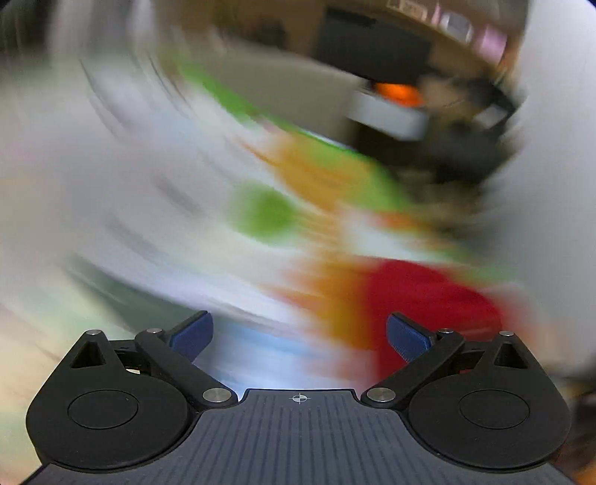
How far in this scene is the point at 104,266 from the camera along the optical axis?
0.880 ft

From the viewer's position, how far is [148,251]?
1.064 ft

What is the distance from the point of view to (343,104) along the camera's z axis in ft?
3.889

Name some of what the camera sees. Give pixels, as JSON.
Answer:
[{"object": "red garment", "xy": [428, 295]}]

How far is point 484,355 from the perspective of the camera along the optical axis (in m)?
0.069

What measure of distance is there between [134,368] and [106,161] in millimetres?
322

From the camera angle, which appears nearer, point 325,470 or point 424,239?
point 325,470

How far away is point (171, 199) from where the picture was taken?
371 mm

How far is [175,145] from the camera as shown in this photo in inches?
15.28

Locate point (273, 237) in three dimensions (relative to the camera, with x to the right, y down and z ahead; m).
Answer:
(-0.043, -0.016, 0.460)

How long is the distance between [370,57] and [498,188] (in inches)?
41.59

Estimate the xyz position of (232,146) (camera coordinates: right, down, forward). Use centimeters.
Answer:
(-13.0, -19.6, 51.0)

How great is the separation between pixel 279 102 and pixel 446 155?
0.799 meters

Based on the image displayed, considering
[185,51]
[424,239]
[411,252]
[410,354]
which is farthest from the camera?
[185,51]

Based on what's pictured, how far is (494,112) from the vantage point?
760 millimetres

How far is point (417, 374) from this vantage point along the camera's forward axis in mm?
68

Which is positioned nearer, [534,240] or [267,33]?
[534,240]

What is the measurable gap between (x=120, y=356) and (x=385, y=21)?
190.7 centimetres
